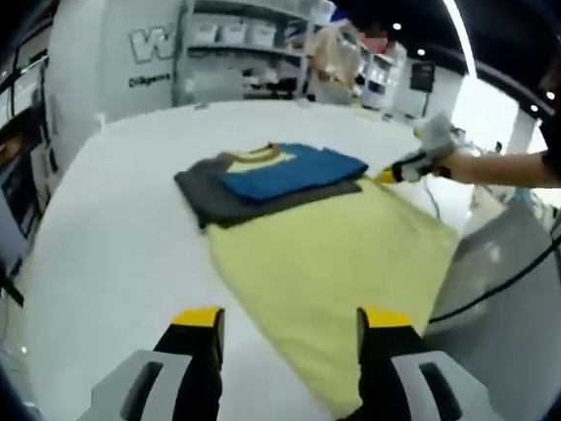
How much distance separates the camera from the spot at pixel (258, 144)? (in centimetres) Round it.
50
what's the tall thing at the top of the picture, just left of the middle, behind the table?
it's a shelving unit with white bins on it.
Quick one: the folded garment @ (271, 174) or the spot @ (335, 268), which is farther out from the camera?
folded garment
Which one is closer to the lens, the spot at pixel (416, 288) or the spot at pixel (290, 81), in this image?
spot at pixel (416, 288)
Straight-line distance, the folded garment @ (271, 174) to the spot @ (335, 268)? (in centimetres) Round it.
20
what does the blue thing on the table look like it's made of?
fabric
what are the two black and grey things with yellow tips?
they're the two fingers of the gripper.
